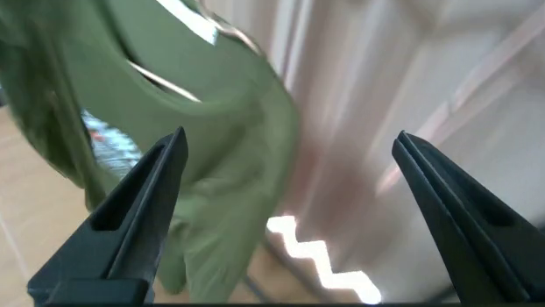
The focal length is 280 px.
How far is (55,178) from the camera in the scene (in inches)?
46.69

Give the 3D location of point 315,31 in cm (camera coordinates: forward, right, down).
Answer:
(64.6, 10.1, -28.0)

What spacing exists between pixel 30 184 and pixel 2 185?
10.5cm

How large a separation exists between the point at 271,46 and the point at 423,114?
0.393 meters

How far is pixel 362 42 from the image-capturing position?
58.3 cm

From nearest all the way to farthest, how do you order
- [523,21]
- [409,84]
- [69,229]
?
[523,21]
[409,84]
[69,229]

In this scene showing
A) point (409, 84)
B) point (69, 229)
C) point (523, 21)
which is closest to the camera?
point (523, 21)

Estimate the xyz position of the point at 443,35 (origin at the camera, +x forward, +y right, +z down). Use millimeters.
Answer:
(481, 296, -203)

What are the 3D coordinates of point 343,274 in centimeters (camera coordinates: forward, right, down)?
(103.4, 26.4, 44.1)

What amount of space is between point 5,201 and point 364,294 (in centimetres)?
141.7

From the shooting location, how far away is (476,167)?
56.7 cm

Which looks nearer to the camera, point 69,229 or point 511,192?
point 511,192

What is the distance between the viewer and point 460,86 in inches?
19.94

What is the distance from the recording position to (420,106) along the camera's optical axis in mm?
573

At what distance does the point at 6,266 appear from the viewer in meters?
0.954

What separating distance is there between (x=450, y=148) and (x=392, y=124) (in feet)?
0.408

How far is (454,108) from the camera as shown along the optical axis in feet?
1.747

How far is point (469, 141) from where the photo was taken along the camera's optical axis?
0.549 m

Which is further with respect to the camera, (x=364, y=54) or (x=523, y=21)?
(x=364, y=54)

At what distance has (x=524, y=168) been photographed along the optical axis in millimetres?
514

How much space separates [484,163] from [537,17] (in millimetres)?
266

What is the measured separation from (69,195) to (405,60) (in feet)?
4.211
